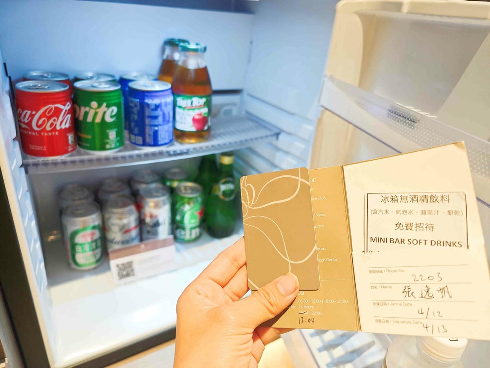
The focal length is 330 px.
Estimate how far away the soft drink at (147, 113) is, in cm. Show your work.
Opposite edges: (150, 80), (150, 147)
Actual size ≈ 10.5 cm
Size in pixels = 147 − 80 = 67 px
Depth = focal length × actual size ÷ size in pixels = 330 × 10.5 ÷ 67 = 51.7 cm
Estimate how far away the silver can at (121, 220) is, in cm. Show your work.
Opposite edges: (115, 195), (121, 248)
Actual size ≈ 10.7 cm
Size in pixels = √((121 − 115)² + (248 − 195)²) = 53 px
Depth = focal length × actual size ÷ size in pixels = 330 × 10.7 ÷ 53 = 66.6 cm
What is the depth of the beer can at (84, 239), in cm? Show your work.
Opposite edges: (79, 203), (88, 270)
Actual size ≈ 12.8 cm
Size in pixels = √((88 − 79)² + (270 − 203)²) = 68 px
Depth = focal length × actual size ÷ size in pixels = 330 × 12.8 ÷ 68 = 62.1 cm
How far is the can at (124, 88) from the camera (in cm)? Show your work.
Opposite edges: (155, 77), (125, 128)
Actual size ≈ 10.2 cm
Size in pixels = √((155 − 125)² + (128 − 77)²) = 59 px
Depth = focal length × actual size ÷ size in pixels = 330 × 10.2 ÷ 59 = 57.1 cm
